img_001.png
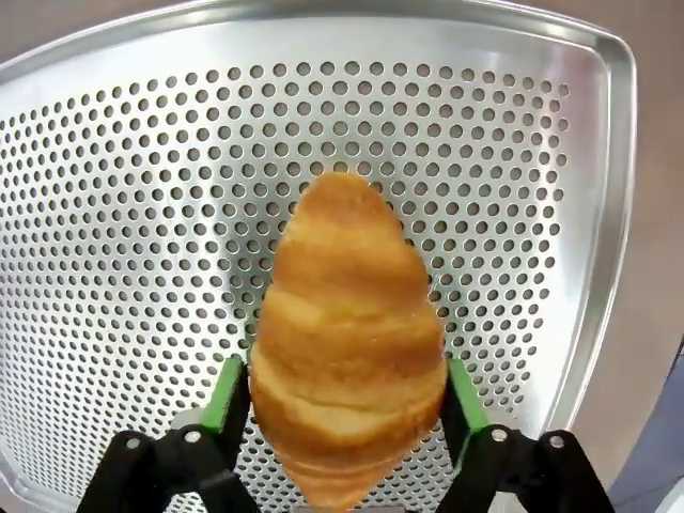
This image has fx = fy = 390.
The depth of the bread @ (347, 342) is 0.101 m.
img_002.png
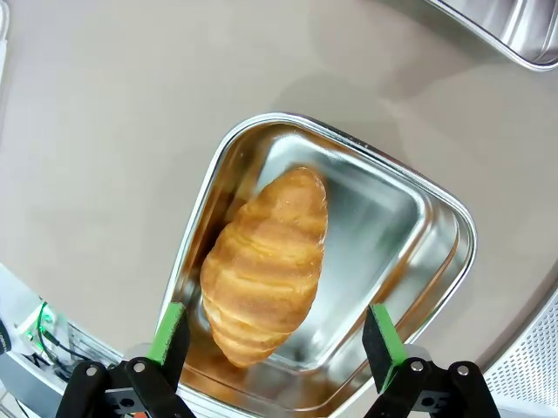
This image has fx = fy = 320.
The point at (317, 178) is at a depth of 0.162 m.
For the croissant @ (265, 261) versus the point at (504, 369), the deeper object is the point at (504, 369).
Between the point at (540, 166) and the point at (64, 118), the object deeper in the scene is the point at (64, 118).
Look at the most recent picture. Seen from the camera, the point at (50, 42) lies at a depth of 0.167 m.
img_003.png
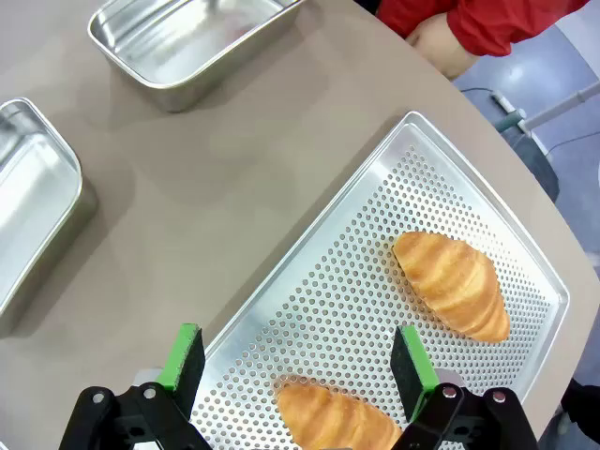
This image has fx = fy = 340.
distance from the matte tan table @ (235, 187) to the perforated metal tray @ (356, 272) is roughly 0.120 m
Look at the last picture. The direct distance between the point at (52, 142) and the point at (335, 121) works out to 0.251 m.
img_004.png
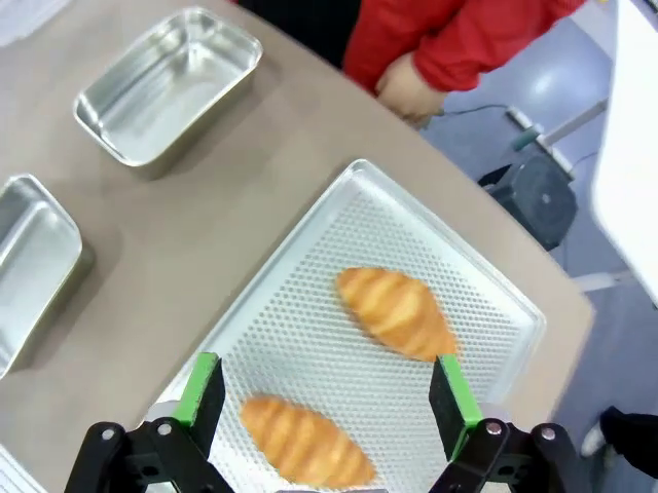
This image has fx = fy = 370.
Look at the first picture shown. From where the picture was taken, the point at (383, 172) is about 0.134 m away.
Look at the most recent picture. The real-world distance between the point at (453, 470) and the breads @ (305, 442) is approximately 0.248 m.
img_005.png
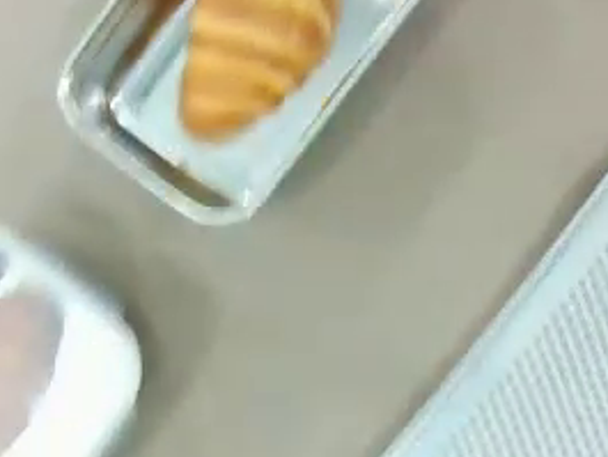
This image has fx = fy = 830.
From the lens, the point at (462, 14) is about 0.447 m away.
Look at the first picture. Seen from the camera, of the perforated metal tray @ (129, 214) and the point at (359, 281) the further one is the perforated metal tray @ (129, 214).
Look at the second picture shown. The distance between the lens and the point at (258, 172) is 0.181 m.
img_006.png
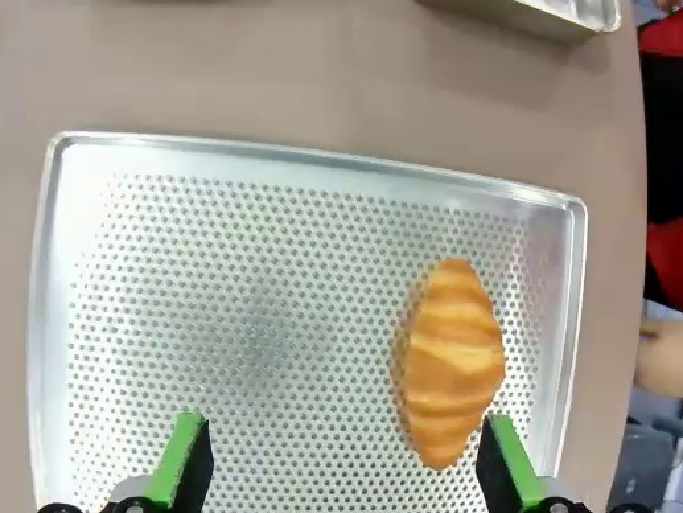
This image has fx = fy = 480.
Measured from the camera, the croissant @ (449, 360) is 0.286 m away.
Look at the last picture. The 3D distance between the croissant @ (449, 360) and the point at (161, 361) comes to 0.189 m.
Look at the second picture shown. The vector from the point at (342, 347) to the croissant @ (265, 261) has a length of 0.103 m.
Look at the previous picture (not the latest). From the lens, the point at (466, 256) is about 0.448 m away.
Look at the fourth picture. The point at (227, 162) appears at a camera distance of 0.369 m.
